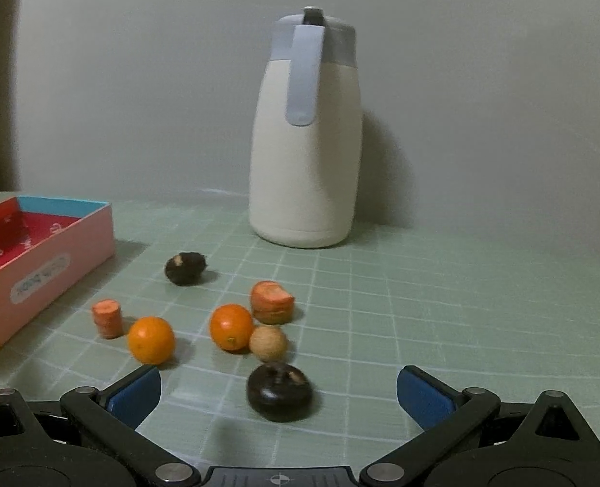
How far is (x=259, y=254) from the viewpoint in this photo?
0.39 m

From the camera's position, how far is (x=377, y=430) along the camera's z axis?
0.18 metres

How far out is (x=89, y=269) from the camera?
1.041 ft

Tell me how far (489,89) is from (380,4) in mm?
199

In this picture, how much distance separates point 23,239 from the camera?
1.200 ft

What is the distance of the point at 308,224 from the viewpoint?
15.80 inches

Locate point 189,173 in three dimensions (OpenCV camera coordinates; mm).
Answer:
(-180, -118, 570)

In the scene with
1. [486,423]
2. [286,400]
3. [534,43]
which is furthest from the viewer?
[534,43]

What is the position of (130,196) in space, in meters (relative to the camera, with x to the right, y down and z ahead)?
(-0.304, -0.092, 0.599)

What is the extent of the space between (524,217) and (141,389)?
583mm

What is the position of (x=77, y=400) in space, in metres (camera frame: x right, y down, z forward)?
(-0.057, 0.040, 0.074)

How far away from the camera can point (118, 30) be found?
493 mm

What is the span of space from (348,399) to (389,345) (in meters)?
0.07

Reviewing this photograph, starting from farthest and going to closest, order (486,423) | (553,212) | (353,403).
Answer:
(553,212)
(353,403)
(486,423)

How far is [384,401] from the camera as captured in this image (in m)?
0.21

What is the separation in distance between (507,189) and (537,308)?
23.3 centimetres

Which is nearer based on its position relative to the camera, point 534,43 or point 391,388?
point 391,388

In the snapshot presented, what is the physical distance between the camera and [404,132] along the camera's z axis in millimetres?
497

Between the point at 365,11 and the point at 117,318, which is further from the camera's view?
the point at 365,11

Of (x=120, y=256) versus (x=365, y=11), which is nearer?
(x=120, y=256)

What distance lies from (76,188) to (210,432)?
629mm

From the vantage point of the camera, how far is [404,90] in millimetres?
475

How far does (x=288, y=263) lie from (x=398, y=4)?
410 mm
